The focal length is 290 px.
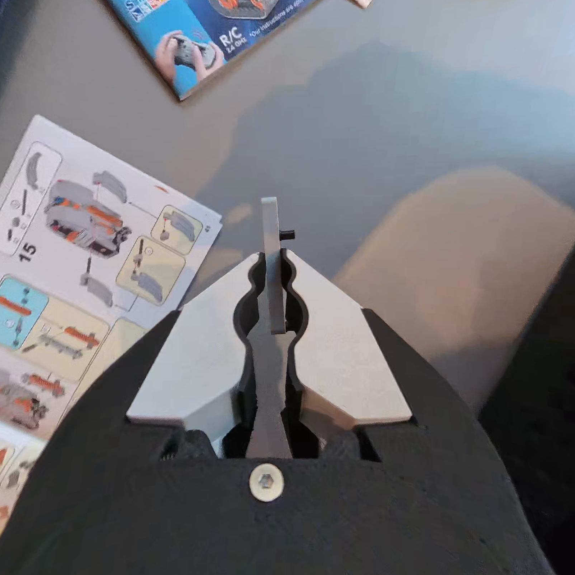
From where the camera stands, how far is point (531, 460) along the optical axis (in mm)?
214

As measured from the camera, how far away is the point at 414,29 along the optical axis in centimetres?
18.9

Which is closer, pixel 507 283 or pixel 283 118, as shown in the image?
pixel 283 118

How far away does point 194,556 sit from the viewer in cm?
4.3

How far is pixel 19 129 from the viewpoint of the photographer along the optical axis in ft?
0.54

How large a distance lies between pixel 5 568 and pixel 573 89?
0.34 m

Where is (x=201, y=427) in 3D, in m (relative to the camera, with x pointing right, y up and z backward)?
(-0.020, -0.032, -0.065)

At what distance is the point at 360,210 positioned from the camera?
0.655 ft

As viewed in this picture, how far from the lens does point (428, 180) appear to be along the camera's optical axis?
0.667ft

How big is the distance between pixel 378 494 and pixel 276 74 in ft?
0.71

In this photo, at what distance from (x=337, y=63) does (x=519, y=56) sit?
0.13 metres

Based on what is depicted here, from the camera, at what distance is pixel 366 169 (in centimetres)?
19.7

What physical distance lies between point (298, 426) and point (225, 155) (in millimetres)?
193

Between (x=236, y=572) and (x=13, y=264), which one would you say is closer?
(x=236, y=572)

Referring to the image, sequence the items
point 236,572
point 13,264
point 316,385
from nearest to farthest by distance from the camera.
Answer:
1. point 236,572
2. point 316,385
3. point 13,264

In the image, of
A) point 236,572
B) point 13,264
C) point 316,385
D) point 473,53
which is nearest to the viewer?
point 236,572

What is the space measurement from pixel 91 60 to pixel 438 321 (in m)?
0.28

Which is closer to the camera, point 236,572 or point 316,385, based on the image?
point 236,572

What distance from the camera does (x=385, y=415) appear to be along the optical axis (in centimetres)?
6.6

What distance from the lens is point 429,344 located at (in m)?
0.22

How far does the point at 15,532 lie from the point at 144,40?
0.733ft

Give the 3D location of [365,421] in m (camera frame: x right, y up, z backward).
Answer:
(0.017, -0.029, -0.065)

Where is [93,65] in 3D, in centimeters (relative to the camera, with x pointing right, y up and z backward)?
(-11.7, 13.4, -16.7)
